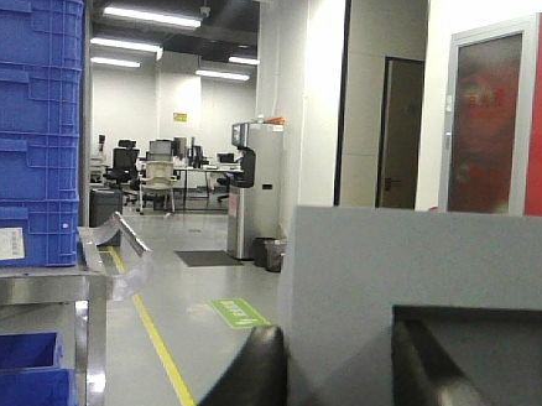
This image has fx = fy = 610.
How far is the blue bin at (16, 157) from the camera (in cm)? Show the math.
Physical span: about 14.3 cm
Endpoints: (16, 198), (17, 132)
Span in the image = sqrt((17 - 16)^2 + (198 - 132)^2) = 66 px
Depth = focal length * physical span / span in the image = 610 * 14.3 / 66 = 132.2 cm
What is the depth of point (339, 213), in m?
0.12
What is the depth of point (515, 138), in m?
2.82
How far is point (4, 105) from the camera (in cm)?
133.9
